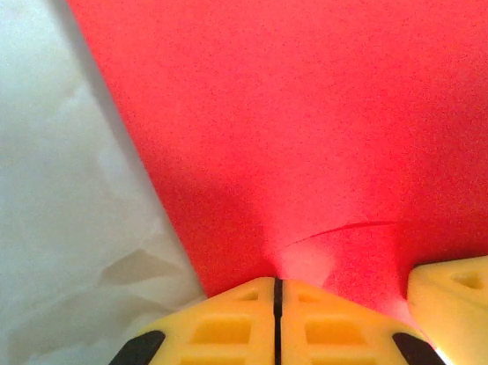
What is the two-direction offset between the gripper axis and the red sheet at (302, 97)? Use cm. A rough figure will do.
0 centimeters right, 5 centimeters up.
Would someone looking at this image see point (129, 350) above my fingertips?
No.
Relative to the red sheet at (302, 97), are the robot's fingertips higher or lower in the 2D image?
Lower.
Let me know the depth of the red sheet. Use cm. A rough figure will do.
About 7 centimeters.
